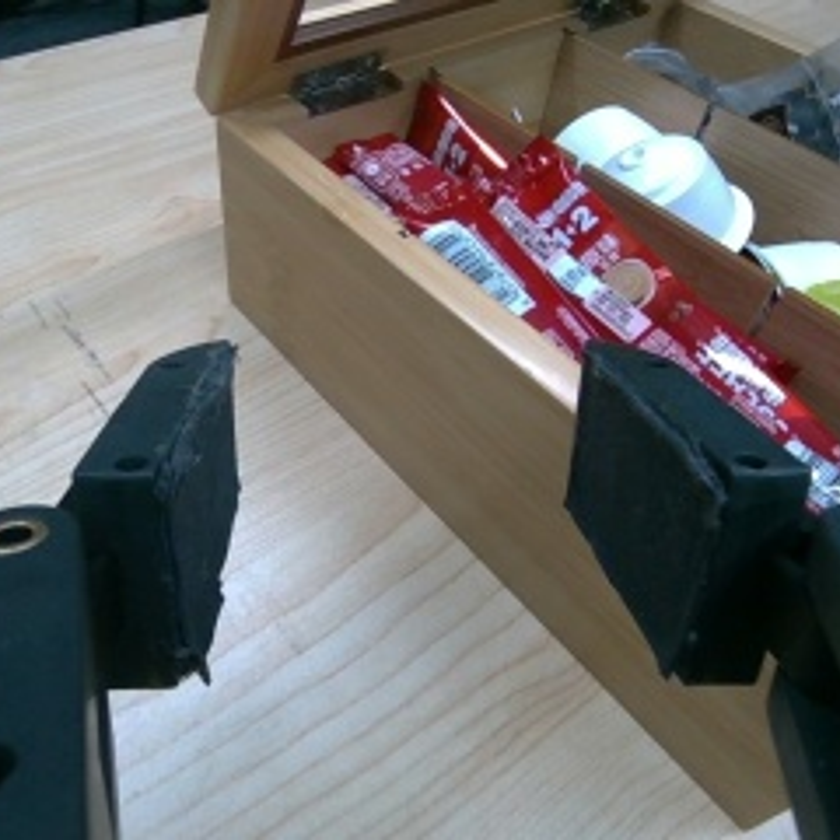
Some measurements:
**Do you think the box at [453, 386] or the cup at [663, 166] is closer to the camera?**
the box

